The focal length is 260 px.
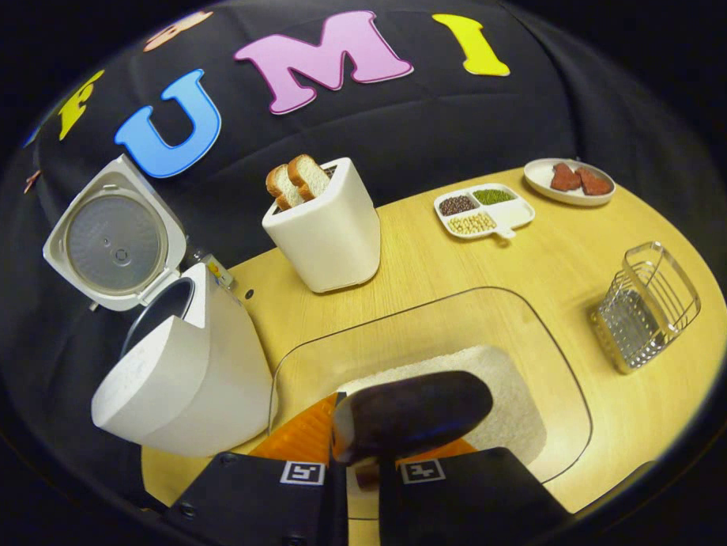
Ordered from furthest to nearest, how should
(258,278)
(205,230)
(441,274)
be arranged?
(205,230)
(258,278)
(441,274)

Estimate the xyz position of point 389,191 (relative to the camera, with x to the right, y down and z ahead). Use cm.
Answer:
(6.7, -24.4, 63.2)

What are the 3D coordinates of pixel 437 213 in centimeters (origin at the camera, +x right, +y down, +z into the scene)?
(14.2, -13.1, 46.3)

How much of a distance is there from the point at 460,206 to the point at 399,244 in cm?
14.7

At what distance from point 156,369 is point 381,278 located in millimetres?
325

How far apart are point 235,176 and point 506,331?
2.160 ft

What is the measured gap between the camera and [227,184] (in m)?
0.544

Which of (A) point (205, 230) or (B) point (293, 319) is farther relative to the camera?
(A) point (205, 230)

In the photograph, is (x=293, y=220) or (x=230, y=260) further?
(x=230, y=260)

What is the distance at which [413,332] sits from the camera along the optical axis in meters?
0.290

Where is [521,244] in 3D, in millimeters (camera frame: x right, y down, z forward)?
(232, -49, 319)

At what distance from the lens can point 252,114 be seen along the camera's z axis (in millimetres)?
439

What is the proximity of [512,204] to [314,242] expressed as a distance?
0.344m

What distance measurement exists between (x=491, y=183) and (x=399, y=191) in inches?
9.73

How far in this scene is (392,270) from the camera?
1.280 ft

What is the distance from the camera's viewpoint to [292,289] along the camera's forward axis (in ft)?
1.499

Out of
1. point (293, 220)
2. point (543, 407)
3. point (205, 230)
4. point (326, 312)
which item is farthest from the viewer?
point (205, 230)

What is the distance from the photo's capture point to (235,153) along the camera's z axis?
0.495 meters

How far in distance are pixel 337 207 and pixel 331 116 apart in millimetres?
373

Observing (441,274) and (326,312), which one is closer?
(441,274)

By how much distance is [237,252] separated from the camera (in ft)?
2.210

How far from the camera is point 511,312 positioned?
0.831ft

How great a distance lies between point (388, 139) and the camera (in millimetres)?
541
